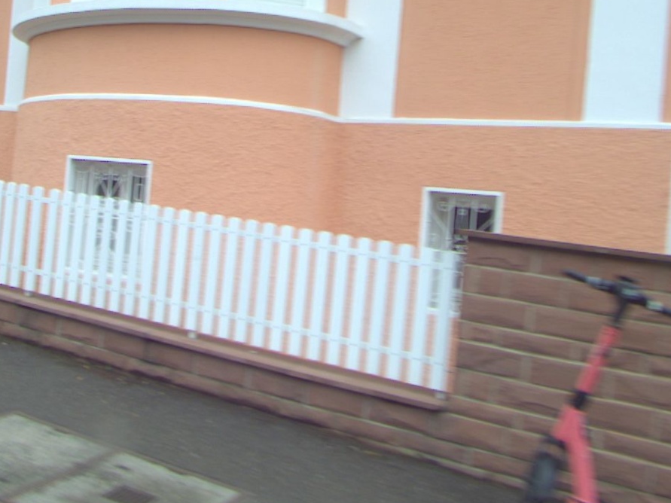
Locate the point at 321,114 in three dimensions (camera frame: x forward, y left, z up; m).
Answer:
(6.55, 0.12, 1.17)

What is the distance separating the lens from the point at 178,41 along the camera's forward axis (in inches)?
249

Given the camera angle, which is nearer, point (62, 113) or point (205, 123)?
point (205, 123)

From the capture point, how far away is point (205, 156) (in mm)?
6287

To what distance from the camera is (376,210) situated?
6643 millimetres

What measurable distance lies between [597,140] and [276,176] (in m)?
2.57

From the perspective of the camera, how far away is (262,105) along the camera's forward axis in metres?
6.29

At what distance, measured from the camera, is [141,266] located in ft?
18.3

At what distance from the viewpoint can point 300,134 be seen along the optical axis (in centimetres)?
643

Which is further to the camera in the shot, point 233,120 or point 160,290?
point 233,120

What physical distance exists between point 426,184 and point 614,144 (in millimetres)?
1476

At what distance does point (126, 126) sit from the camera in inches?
253

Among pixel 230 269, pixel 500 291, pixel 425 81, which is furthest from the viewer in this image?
pixel 425 81

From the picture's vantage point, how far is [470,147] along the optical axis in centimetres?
638

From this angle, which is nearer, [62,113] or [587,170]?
[587,170]

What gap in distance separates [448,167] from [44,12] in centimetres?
459

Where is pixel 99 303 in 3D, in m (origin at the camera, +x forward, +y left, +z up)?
(6.42, 2.09, -0.44)

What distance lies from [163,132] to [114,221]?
123 centimetres

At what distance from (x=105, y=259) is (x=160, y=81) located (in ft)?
5.83

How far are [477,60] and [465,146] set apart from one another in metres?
0.71

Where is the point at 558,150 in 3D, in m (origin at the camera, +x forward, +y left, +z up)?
(6.12, -1.76, 0.78)

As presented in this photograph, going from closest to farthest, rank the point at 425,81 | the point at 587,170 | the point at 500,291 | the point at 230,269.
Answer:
the point at 500,291, the point at 230,269, the point at 587,170, the point at 425,81

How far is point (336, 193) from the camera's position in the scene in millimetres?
6794
